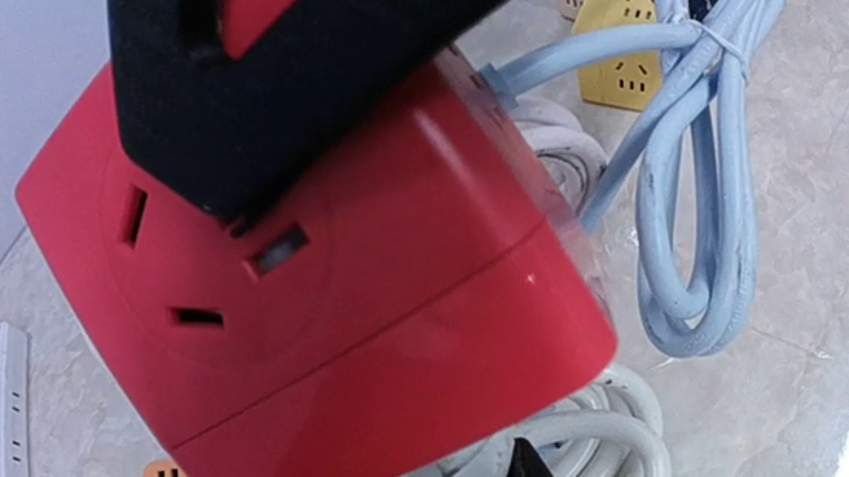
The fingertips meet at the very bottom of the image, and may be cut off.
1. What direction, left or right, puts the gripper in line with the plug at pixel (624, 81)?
Right.
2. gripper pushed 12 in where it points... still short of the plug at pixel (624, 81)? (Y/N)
N.
